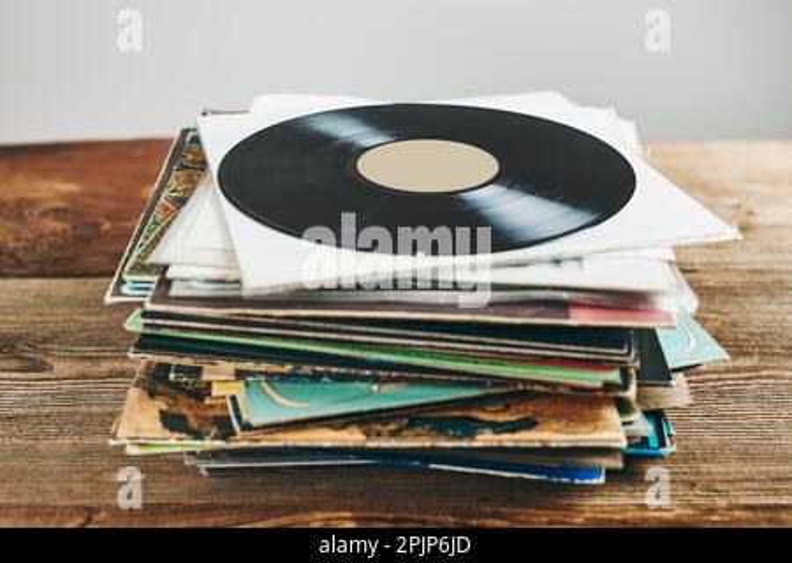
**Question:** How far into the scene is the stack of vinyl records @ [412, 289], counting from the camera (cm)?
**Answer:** It's about 97.2 centimetres away.

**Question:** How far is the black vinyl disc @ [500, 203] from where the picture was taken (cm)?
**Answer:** Somewhere near 106.0 centimetres.

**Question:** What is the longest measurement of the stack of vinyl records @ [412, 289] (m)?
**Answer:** That's around 0.426 metres.

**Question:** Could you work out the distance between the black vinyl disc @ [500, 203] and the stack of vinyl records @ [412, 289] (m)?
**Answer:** It's about 0.124 metres.

